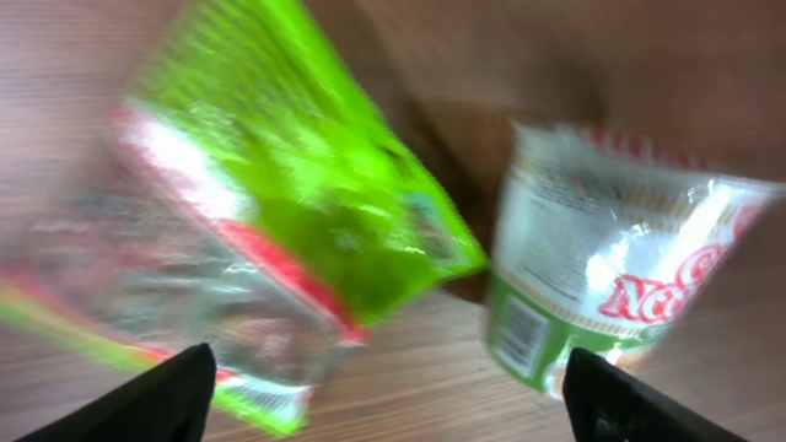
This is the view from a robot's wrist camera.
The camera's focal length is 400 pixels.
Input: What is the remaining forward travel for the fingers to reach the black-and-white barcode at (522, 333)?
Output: 6.9 cm more.
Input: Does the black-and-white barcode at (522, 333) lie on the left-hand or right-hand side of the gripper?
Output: Right.
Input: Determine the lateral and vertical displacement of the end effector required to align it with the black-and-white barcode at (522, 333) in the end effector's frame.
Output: Move 5.9 cm right and 4.9 cm down.
